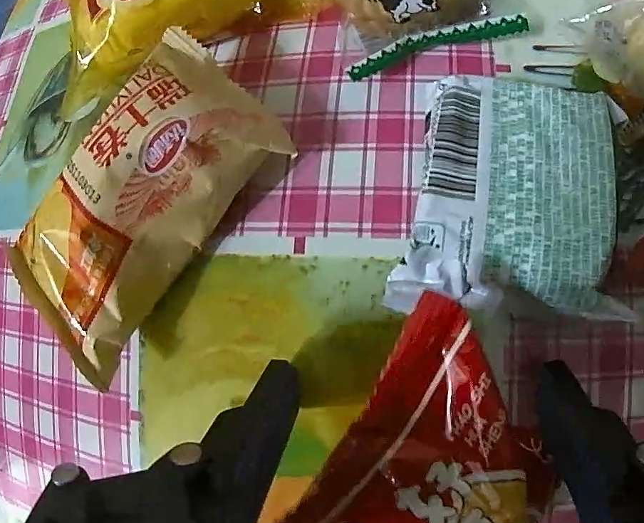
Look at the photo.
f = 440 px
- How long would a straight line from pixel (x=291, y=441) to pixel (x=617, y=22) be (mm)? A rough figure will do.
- About 164 millimeters
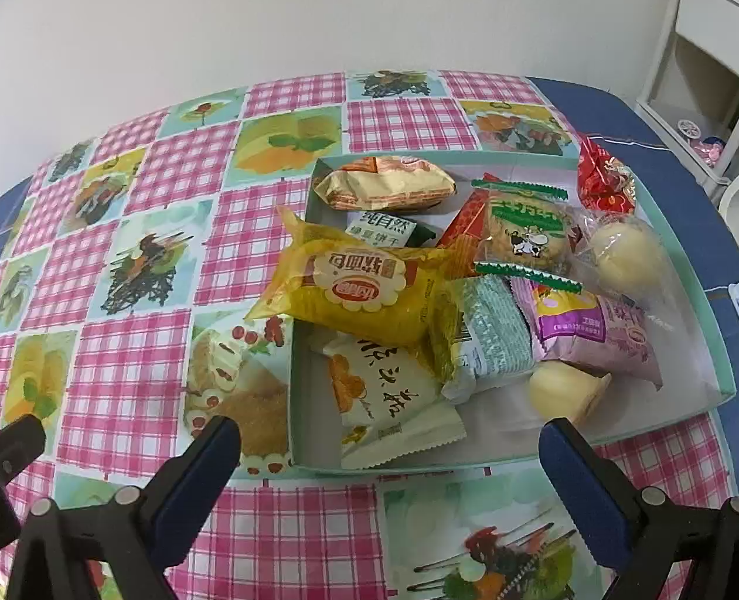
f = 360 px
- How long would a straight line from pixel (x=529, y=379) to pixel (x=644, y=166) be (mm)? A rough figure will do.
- About 328 millimeters
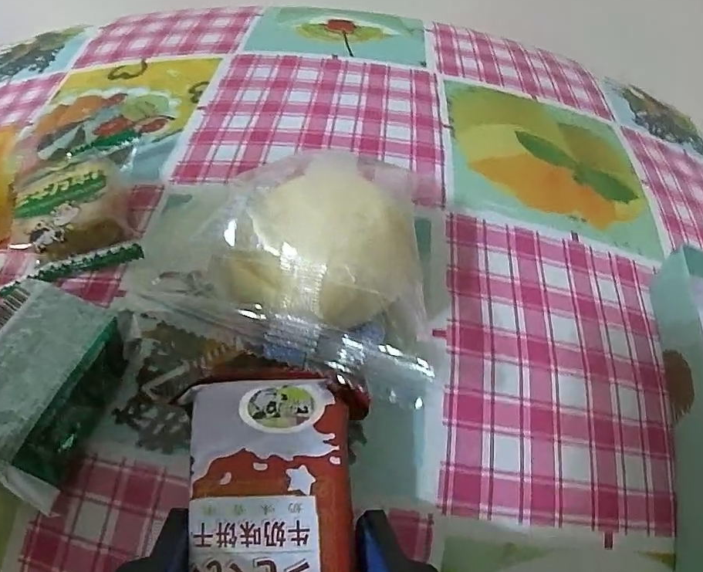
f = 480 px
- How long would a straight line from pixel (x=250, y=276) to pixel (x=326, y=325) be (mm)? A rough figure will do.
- About 24 millimeters
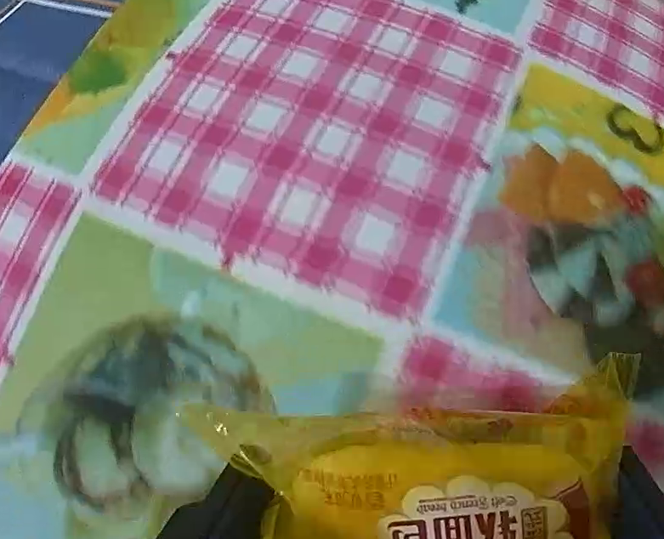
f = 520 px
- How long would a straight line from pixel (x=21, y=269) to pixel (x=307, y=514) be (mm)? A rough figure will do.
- About 136 millimeters
